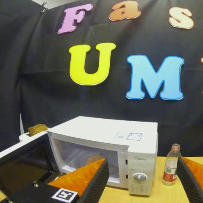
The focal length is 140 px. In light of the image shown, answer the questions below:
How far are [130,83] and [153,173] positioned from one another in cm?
57.2

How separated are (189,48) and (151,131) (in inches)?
24.50

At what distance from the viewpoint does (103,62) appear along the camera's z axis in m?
0.813

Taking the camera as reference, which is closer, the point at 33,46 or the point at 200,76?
the point at 200,76

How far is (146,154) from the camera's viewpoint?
309 mm

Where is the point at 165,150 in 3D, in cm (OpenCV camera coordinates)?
(36.5, 33.6, 68.6)

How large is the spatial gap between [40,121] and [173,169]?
943mm

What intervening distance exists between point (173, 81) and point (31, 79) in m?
1.014

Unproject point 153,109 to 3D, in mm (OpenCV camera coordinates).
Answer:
(290, 52, 718)

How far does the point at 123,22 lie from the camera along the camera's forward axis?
76.3 centimetres

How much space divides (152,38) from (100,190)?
0.856 meters

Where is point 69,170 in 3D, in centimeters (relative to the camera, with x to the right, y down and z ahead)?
(-15.1, 31.1, 48.2)

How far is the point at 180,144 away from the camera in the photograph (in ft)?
2.136

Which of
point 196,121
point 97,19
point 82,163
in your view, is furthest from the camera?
point 97,19

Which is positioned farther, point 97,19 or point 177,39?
point 97,19

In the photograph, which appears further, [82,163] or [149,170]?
[82,163]

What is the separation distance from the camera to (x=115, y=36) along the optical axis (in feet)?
2.577

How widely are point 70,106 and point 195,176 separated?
0.885 m

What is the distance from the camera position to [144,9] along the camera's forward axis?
2.342 feet

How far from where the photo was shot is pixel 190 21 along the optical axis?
1.999 ft

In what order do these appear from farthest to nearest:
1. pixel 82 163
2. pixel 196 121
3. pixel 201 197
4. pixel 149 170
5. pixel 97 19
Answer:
pixel 97 19 > pixel 196 121 > pixel 82 163 > pixel 149 170 > pixel 201 197

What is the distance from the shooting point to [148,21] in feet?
2.323

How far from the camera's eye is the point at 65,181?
0.316 ft
